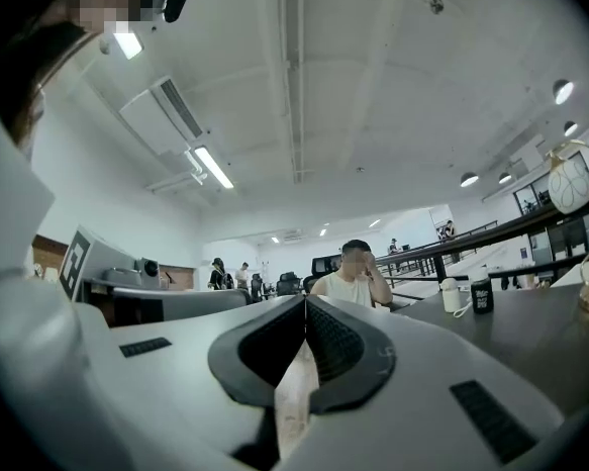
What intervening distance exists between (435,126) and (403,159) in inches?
49.39

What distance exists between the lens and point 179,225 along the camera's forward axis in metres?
3.40

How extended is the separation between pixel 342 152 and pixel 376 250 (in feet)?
9.88

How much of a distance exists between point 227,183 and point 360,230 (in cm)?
380.2

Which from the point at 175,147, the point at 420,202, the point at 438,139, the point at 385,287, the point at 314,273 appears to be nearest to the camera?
the point at 385,287

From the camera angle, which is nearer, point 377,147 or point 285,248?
point 377,147

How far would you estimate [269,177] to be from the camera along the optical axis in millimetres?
3708

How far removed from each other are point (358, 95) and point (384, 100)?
0.53 m

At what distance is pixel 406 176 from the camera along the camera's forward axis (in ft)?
11.80

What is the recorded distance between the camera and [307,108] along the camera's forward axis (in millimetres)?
2072

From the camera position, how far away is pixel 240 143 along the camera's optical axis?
8.370 feet

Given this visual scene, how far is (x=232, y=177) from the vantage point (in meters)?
3.48

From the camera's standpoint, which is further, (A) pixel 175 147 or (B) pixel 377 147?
(B) pixel 377 147

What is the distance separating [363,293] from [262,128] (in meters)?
2.86

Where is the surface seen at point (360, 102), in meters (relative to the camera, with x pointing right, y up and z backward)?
(1.096, 2.281, -1.930)

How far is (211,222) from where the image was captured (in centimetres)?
411.0

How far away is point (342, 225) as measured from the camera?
4446 millimetres

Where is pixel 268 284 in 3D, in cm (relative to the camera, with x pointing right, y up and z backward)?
(-79.7, -147.6, -451.8)

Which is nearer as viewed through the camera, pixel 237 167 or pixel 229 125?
pixel 229 125

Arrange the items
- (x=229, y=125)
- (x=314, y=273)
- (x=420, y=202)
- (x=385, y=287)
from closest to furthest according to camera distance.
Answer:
(x=385, y=287)
(x=314, y=273)
(x=229, y=125)
(x=420, y=202)

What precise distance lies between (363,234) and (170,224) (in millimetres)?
5243

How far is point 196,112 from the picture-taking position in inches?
68.03

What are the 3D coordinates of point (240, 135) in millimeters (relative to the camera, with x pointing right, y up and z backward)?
(-1002, 1778, -2386)
